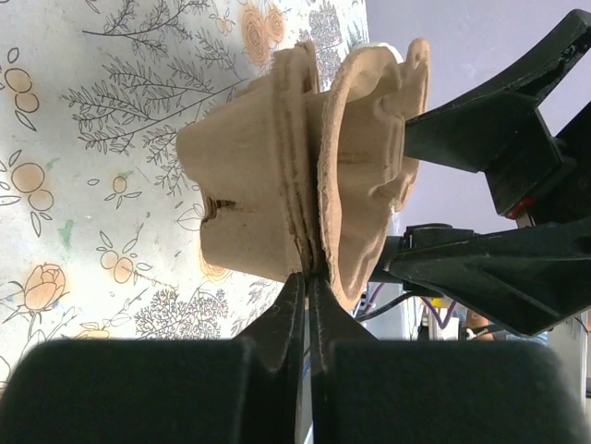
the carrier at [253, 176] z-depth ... 14.4 centimetres
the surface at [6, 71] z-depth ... 15.3 centimetres
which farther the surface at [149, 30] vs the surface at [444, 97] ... the surface at [444, 97]
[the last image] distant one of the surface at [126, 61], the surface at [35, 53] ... the surface at [126, 61]
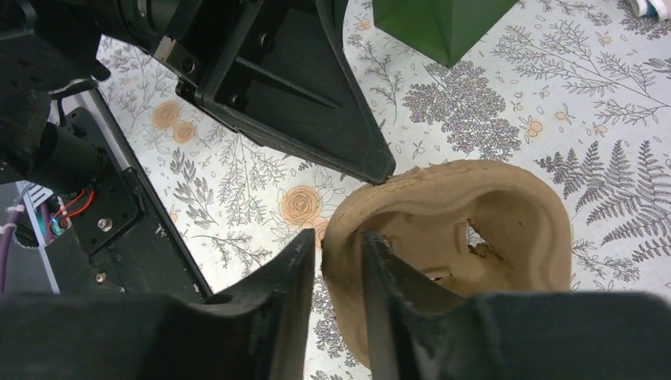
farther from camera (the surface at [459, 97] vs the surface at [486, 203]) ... the surface at [459, 97]
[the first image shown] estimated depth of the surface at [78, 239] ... 17.9 centimetres
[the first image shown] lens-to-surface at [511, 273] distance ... 17.2 centimetres
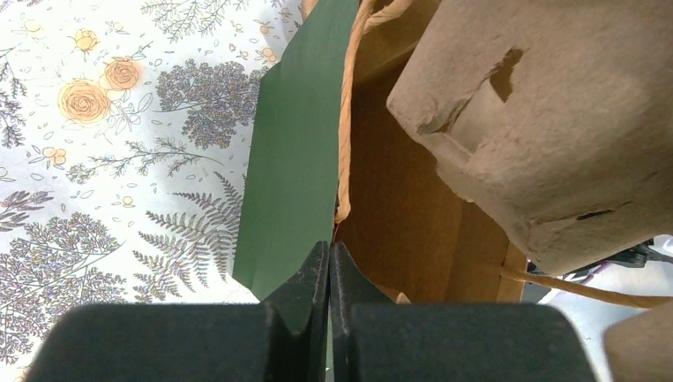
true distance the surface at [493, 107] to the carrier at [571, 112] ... 2.2 centimetres
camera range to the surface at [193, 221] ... 36.6 centimetres
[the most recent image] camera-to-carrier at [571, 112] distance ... 7.4 centimetres
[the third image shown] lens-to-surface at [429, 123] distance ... 10.7 centimetres
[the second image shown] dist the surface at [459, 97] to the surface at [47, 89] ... 32.7 centimetres
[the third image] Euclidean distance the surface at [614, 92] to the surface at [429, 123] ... 4.5 centimetres
